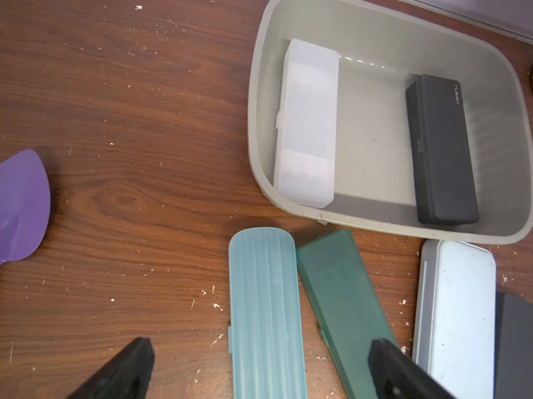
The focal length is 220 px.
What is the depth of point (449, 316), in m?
0.259
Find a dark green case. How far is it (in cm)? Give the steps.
Pixel: (348, 311)
Opposite edges: (319, 329), (380, 305)
Size in pixels = sqrt((380 - 319)^2 + (329 - 305)^2) = 66 px
Real size: about 7.3 cm
Depth = focal length * real size / size in pixels = 220 * 7.3 / 66 = 24.3 cm
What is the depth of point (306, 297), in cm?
26.5
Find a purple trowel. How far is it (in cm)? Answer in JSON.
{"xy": [6, 211], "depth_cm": 21.8}
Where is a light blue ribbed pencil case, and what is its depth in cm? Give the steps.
Pixel: (266, 333)
Opposite edges: (231, 317), (300, 311)
Size in pixels = sqrt((300 - 231)^2 + (317 - 311)^2) = 69 px
Real size: about 7.4 cm
Depth = focal length * real size / size in pixels = 220 * 7.4 / 69 = 23.6 cm
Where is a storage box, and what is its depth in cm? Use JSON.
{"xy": [390, 47], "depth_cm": 32.0}
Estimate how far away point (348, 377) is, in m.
0.235
